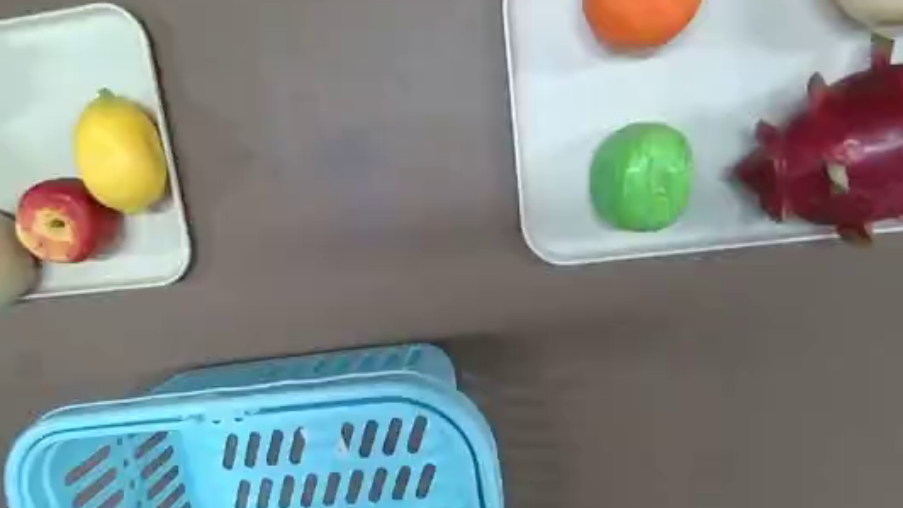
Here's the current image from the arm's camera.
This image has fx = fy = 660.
Q: If the wrist turned the camera toward the lemon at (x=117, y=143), would it be turning right or left?
A: left
Q: If this photo were rotated 90 degrees counterclockwise, would the lemon end up nearer the bottom or top?
A: bottom
